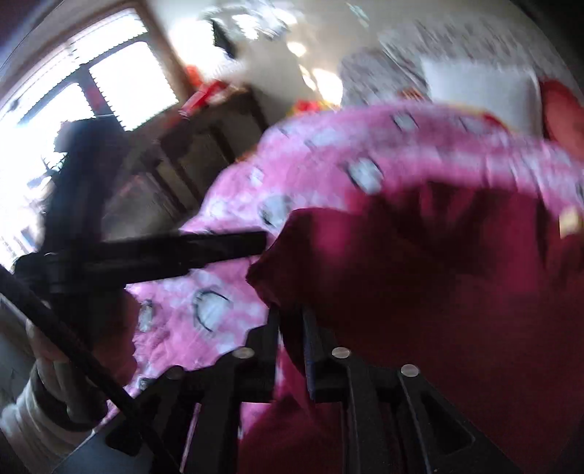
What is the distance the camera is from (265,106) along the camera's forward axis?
4.845ft

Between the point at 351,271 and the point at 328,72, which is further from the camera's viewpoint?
the point at 328,72

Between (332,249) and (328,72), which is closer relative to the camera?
(332,249)

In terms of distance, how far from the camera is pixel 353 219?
14.2 cm

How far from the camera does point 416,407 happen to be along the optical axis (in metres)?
0.05

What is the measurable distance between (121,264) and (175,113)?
249.1 cm

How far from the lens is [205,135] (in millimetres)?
2096

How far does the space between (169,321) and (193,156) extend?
236.2cm

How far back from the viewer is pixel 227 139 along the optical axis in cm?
209.7

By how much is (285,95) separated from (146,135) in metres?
1.46

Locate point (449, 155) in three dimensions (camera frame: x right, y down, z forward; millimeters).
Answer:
(182, -108, 186)

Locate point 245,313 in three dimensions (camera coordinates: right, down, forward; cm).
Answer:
(-4.0, 5.8, 20.4)

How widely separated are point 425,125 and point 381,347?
0.28 meters

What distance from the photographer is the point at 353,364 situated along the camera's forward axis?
0.226ft

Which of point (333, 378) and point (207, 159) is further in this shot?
point (207, 159)

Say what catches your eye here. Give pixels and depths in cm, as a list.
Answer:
- red sweater [438,277]: 11.9 cm
- blanket [329,168]: 22.0 cm

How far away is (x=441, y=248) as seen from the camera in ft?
0.42

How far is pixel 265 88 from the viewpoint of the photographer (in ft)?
4.36
